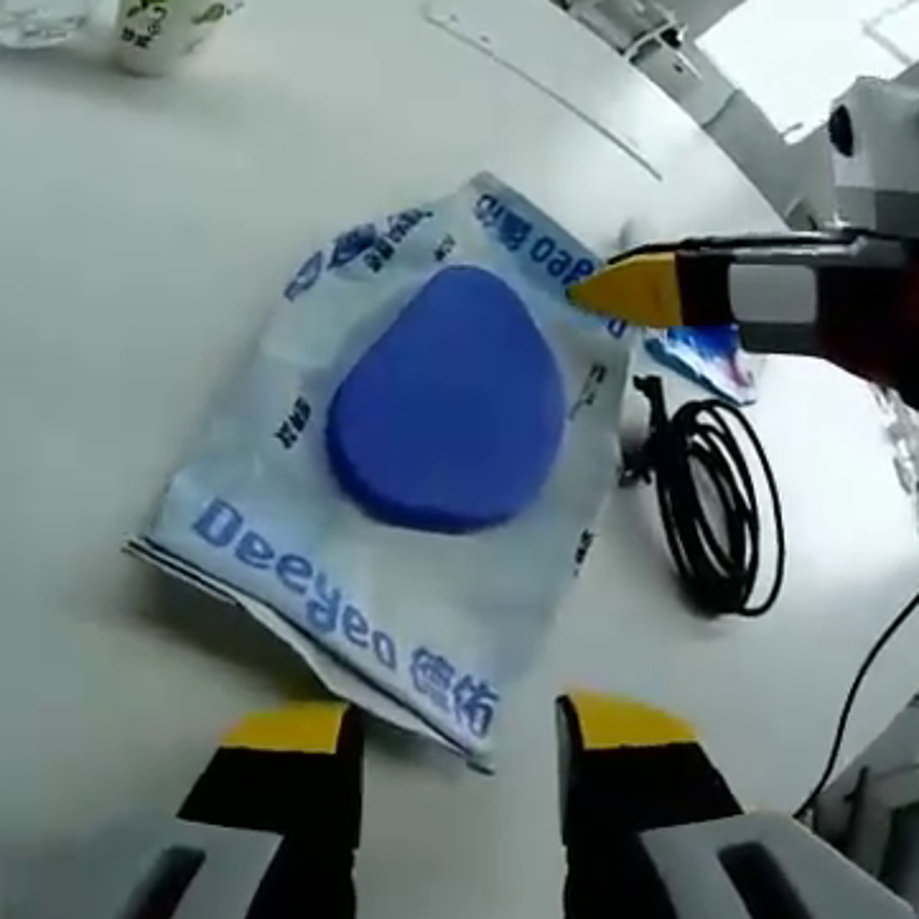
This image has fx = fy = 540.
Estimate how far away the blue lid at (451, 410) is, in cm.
16.8
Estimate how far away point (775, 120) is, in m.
2.411
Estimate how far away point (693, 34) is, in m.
2.941
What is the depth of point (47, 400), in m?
0.100
